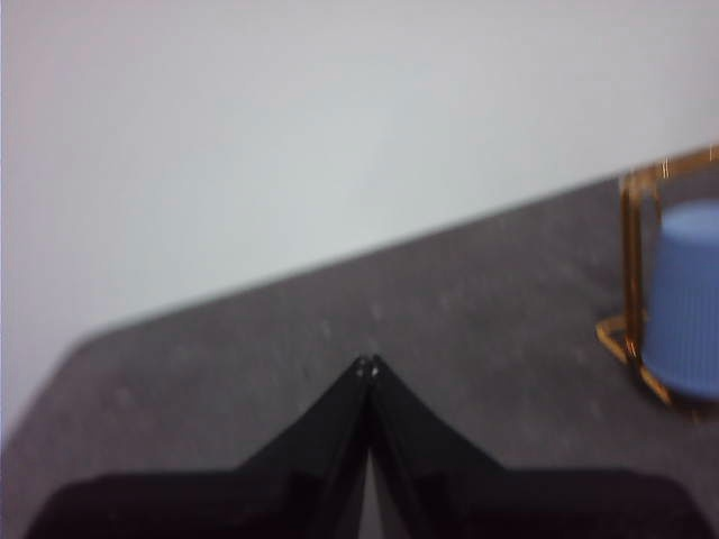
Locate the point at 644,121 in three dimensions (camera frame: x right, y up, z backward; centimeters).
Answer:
(42.3, 22.8, -78.6)

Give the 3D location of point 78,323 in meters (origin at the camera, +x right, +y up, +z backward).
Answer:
(-0.435, -0.081, -0.770)

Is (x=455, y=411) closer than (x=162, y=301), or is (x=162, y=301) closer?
(x=455, y=411)

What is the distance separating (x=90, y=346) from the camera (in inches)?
29.06

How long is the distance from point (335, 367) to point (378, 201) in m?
0.310

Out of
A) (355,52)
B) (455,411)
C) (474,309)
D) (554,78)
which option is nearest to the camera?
(455,411)

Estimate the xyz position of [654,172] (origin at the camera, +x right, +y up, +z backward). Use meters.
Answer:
(0.195, 0.067, -0.349)

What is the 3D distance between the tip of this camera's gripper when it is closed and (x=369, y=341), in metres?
0.437

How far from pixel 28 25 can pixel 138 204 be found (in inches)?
9.66

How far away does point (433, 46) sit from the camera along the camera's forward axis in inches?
27.16

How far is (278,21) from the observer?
0.652 meters

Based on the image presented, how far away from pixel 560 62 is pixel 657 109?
0.605 feet

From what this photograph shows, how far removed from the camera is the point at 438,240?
75.8 cm

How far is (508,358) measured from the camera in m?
0.479

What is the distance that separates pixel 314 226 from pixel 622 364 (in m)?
0.468

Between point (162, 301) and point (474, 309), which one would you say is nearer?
point (474, 309)

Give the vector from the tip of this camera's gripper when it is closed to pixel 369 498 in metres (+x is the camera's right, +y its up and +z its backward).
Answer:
(0.001, -0.141, -0.244)

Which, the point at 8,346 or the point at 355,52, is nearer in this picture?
the point at 355,52

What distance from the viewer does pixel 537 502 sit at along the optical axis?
5.3cm

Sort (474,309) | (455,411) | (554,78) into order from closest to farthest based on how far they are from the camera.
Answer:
(455,411) < (474,309) < (554,78)

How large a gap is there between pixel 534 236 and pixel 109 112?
22.85 inches

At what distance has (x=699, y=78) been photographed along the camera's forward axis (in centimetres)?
77.2

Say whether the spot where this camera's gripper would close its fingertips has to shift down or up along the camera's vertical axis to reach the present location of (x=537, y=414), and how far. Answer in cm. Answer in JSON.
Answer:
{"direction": "down", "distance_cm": 8.9}

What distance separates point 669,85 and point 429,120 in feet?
1.218

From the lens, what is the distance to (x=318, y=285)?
725mm

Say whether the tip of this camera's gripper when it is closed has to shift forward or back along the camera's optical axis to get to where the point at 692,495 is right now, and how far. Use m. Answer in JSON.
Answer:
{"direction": "forward", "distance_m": 0.183}

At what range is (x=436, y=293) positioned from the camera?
2.035ft
